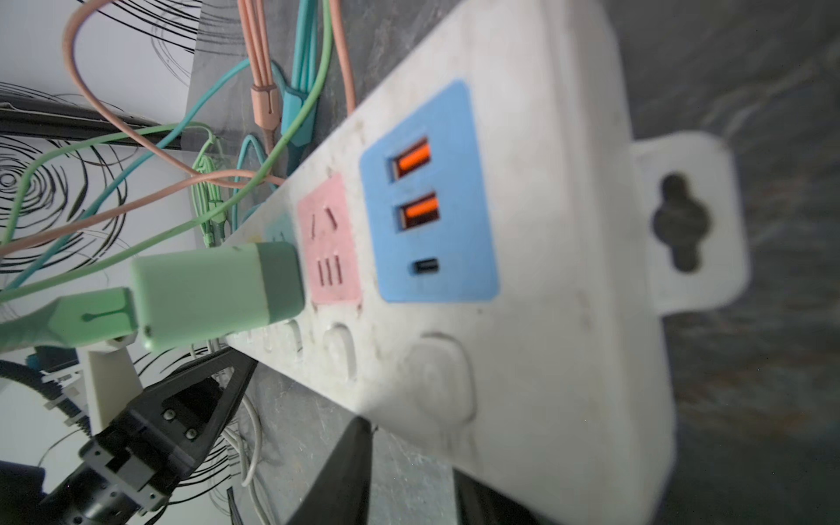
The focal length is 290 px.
- Quick one: fingertip distance to the small power strip? No need to be exact. Write numbers in words.
- Seven centimetres
